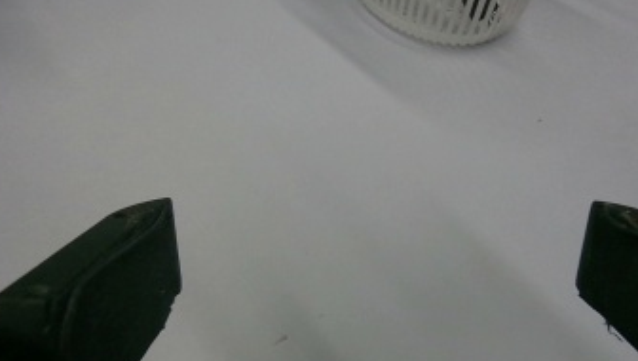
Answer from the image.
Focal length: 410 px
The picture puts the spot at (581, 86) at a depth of 25.5 cm.
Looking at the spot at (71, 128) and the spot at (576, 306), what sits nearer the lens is the spot at (576, 306).
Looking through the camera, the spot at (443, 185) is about 21.3 cm away.
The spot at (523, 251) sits 19.1 cm from the camera.
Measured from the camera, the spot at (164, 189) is 21.3 cm away.
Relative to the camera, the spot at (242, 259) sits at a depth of 19.1 cm.
